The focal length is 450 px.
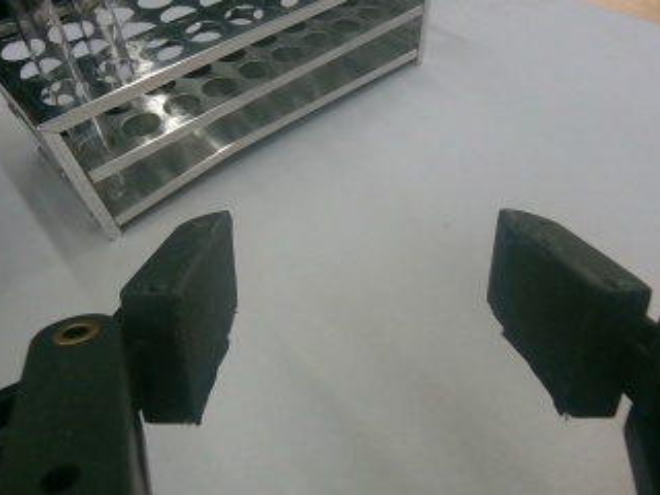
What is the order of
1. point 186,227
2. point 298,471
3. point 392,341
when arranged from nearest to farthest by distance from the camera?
point 186,227, point 298,471, point 392,341

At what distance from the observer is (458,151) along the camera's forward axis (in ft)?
0.87

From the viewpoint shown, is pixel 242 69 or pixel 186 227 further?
pixel 242 69

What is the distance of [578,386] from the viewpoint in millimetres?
75

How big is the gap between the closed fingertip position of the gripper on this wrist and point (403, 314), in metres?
0.09

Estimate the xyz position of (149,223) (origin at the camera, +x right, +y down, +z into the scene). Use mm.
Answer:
(-95, -13, 237)

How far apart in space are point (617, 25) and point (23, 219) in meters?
0.44

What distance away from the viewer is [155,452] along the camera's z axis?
0.17 m

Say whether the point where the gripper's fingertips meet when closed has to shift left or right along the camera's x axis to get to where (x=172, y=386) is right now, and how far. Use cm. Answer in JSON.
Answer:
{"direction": "left", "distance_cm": 3.5}

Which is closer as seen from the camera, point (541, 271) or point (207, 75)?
point (541, 271)

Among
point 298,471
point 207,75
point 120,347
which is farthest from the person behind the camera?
point 207,75

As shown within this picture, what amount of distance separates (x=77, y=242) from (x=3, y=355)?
6.3cm

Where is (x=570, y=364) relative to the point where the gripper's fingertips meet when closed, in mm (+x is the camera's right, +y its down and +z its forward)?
(32, 14, -36)

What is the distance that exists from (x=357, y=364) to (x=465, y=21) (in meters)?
0.31

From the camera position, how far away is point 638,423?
0.07 meters

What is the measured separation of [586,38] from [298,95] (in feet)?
0.78

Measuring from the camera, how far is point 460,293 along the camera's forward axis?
206 millimetres

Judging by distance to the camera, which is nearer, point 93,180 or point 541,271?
point 541,271

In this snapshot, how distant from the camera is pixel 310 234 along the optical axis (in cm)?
23.0

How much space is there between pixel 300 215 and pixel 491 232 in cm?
9.9

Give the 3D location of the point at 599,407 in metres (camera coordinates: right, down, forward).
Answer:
(0.046, 0.027, 0.076)

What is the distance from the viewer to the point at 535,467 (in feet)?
0.53

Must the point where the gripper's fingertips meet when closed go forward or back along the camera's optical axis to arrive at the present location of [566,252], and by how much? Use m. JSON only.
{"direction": "back", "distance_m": 0.033}

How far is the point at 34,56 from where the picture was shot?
0.580ft

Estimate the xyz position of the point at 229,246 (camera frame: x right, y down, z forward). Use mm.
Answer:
(-22, 0, 98)

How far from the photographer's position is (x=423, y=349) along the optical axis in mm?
189

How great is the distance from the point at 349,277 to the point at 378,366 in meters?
0.05
